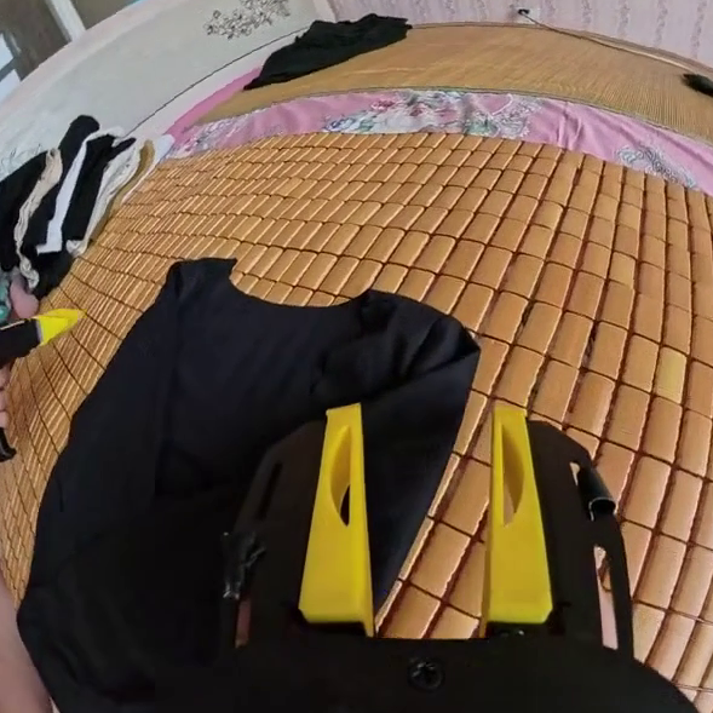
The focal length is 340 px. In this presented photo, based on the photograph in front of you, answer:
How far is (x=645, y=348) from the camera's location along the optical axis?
163 millimetres

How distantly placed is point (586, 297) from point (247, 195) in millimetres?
412

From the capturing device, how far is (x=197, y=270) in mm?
331

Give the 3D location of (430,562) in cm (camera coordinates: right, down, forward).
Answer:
(3.5, 10.7, 15.3)

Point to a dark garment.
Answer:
(331,42)

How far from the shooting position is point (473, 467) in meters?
0.170

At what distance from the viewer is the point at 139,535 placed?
0.206 meters

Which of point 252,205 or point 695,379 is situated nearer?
point 695,379

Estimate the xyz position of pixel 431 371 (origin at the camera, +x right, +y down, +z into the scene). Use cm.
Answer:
(4.1, 0.8, 18.5)

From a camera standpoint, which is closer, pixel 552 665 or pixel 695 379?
pixel 552 665

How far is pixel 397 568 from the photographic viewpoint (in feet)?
0.486

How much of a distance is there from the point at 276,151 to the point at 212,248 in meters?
0.215

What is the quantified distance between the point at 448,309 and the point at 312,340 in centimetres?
10.0

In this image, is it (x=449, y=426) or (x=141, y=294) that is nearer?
(x=449, y=426)

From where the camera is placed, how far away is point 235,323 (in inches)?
11.54

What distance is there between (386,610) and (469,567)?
51 millimetres

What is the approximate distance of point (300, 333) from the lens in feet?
0.860

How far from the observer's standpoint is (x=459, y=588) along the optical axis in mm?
141
